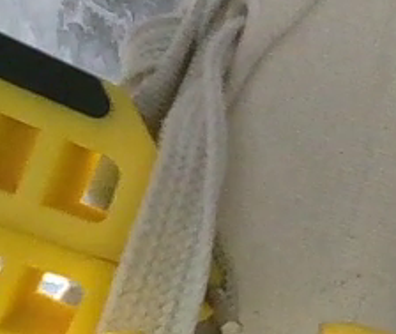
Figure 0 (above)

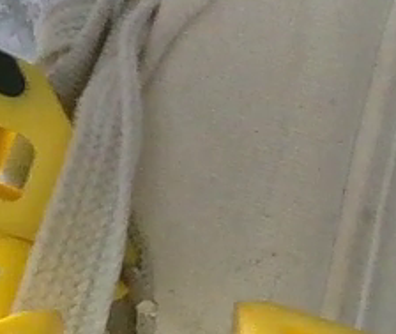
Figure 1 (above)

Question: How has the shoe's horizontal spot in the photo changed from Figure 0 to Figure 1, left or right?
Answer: left

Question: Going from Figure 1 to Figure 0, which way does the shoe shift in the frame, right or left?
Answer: right

